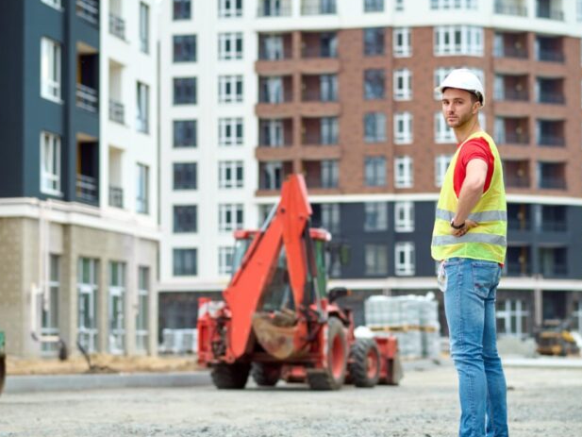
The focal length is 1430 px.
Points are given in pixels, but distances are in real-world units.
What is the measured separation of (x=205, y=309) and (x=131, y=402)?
7513 millimetres

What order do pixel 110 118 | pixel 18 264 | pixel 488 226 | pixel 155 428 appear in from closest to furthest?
pixel 488 226 < pixel 155 428 < pixel 18 264 < pixel 110 118

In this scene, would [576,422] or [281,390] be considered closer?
[576,422]

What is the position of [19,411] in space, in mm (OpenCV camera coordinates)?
(-3235, 2303, 17119)

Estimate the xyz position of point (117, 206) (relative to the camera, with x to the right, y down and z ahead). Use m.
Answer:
(-5.76, -0.41, 47.67)

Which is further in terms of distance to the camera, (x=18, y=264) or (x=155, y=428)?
(x=18, y=264)

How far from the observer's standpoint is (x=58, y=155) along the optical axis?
42.8m

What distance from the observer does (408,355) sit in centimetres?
5901

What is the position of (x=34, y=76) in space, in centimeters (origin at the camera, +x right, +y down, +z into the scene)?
(-730, -403, 4086)

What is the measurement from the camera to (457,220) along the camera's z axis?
7763mm

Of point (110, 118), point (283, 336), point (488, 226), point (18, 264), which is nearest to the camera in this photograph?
point (488, 226)

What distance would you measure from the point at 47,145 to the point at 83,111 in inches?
101

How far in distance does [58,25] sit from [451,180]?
1427 inches

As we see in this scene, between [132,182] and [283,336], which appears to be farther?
[132,182]

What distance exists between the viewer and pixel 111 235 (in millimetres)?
46801

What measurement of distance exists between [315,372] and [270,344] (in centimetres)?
98

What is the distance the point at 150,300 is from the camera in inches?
2012

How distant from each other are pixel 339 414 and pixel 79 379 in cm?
1187

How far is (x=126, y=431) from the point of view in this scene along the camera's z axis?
1295 centimetres

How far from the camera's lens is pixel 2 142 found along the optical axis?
4013 cm

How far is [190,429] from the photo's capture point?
13172 mm

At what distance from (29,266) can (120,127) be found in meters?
9.28

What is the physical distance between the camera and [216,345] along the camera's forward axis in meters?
26.7
